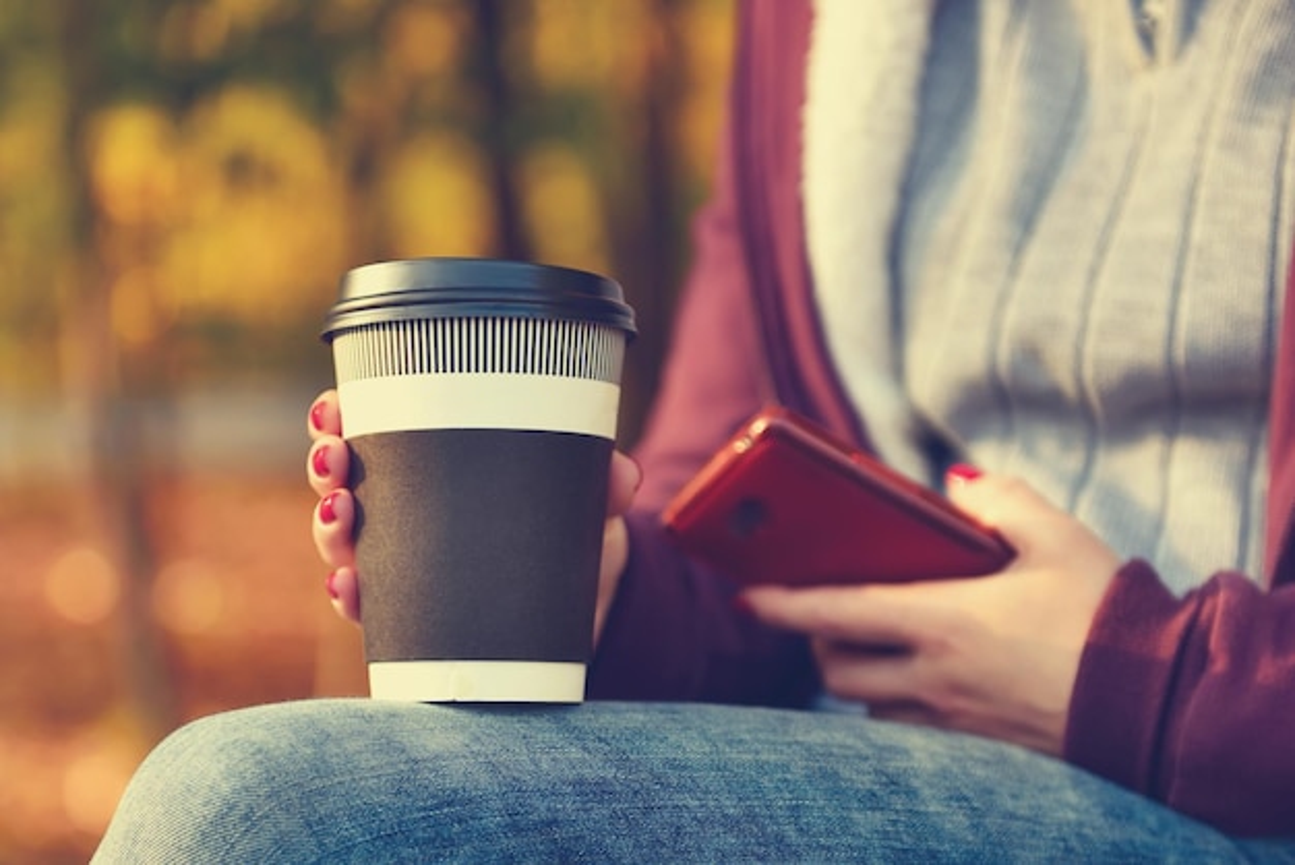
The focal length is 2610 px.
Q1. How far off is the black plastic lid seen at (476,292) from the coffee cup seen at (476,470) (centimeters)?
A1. 5.2 centimeters

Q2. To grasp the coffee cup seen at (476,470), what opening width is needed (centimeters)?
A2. 7.3 centimeters

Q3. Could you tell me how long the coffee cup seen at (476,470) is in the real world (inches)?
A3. 4.9 inches

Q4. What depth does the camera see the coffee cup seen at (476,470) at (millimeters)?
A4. 738 millimeters

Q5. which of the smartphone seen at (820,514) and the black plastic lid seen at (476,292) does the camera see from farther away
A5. The smartphone

